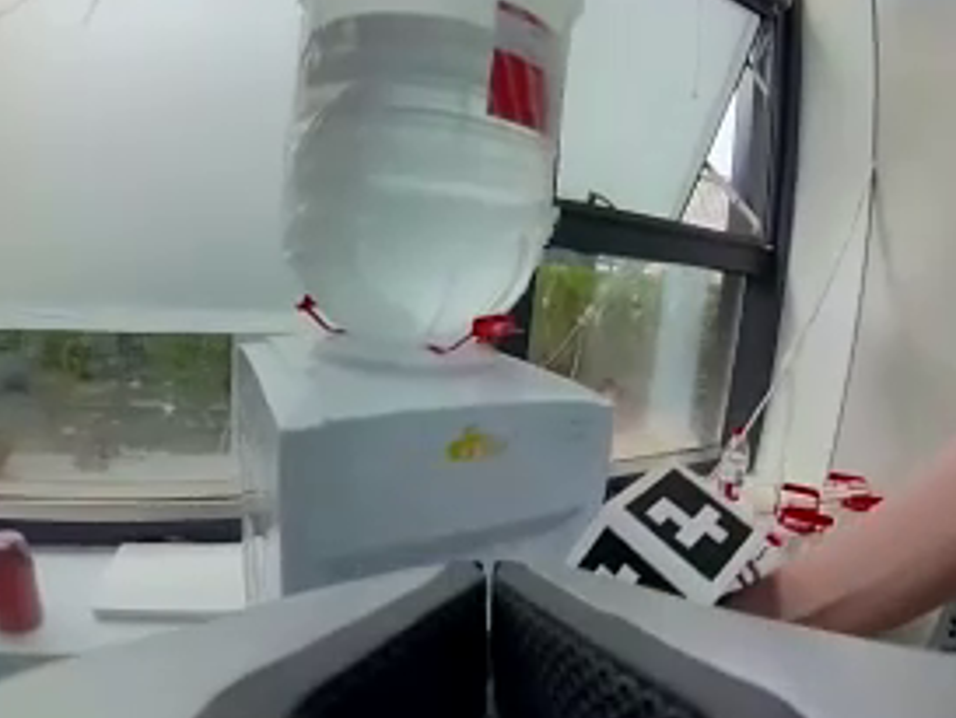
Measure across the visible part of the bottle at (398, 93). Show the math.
Real size ≈ 22.8 cm
Edge pixels: (299, 82), (560, 113)
Size in pixels = √((560 - 299)² + (113 - 82)²) = 263 px
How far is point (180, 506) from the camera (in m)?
0.89
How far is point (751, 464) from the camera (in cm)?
151.0
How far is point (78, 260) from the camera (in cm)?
79.7
